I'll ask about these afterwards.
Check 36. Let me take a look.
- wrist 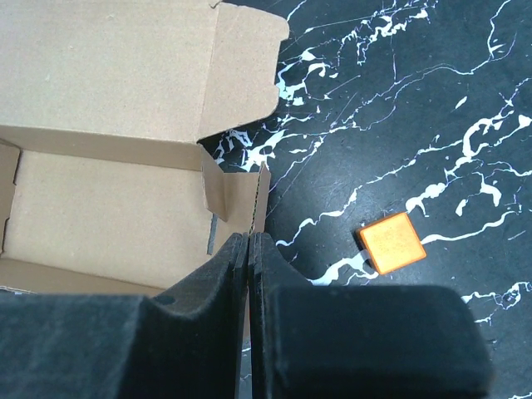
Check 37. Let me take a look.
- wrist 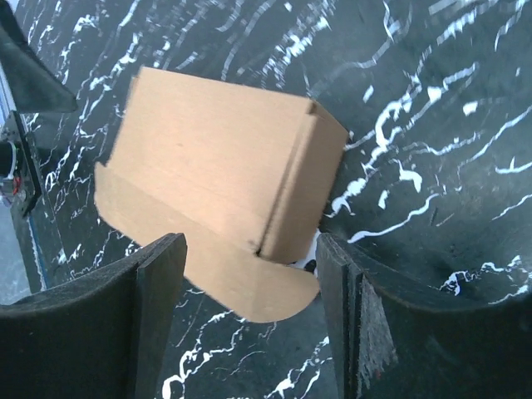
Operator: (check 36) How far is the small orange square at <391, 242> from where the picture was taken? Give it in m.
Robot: About 0.188 meters.
